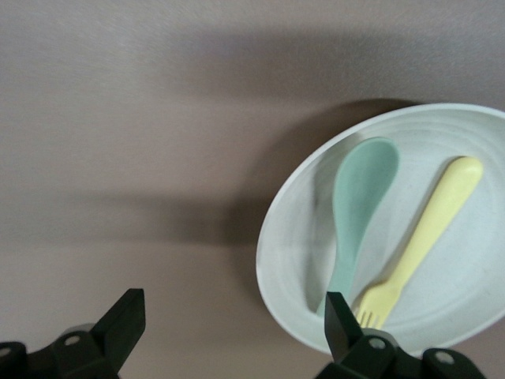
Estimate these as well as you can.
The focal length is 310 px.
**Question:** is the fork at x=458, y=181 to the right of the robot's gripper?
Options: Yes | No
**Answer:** Yes

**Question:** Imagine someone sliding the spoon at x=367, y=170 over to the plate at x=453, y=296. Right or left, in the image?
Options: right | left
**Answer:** right

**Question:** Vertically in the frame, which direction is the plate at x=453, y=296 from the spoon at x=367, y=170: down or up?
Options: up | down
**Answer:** down

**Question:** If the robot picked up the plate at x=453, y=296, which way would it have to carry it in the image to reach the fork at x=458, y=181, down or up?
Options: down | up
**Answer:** up

